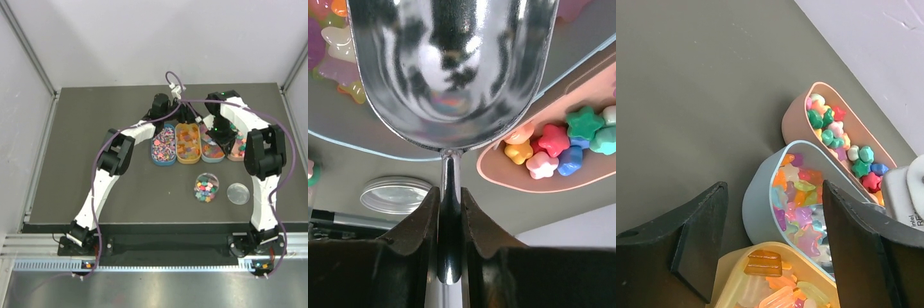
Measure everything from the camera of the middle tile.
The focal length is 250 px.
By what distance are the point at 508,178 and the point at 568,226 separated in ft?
1.13

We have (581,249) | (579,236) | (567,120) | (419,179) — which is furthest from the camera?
(579,236)

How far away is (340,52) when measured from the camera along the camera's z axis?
11.0 cm

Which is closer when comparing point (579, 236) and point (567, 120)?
point (567, 120)

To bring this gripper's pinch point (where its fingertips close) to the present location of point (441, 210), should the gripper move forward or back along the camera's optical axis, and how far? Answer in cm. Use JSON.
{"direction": "back", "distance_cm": 4.5}

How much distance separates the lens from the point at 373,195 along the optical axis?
0.28 metres

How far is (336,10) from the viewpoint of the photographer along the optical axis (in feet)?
0.32

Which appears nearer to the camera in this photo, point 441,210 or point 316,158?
point 441,210

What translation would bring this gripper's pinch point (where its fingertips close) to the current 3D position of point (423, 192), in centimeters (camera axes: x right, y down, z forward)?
(-3.6, 2.1, 12.7)

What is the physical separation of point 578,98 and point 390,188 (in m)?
0.20

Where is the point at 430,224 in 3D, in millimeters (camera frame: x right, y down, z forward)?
(-11, 25, 88)

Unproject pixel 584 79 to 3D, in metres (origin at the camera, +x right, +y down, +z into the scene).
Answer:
(0.049, -0.030, 0.101)

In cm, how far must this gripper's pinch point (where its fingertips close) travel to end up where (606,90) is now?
11.7

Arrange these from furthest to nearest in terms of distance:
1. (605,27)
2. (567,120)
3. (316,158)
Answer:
(316,158) → (567,120) → (605,27)

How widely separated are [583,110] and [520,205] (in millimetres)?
214

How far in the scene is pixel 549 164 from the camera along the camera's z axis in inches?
7.46

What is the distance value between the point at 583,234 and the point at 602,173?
0.32 m

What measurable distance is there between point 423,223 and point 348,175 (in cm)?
19.2

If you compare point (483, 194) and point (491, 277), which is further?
point (483, 194)

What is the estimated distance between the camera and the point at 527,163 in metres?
0.20

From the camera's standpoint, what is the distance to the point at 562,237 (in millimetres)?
479

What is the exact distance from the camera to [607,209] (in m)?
0.41

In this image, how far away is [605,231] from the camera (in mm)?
424

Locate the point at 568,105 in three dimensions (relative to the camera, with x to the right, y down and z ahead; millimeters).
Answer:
(73, -33, 172)

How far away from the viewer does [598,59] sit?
9.6 centimetres

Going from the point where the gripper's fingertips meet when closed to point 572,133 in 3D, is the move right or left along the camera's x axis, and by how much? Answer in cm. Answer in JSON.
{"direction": "right", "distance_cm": 8.3}

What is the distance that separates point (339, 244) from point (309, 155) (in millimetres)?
217
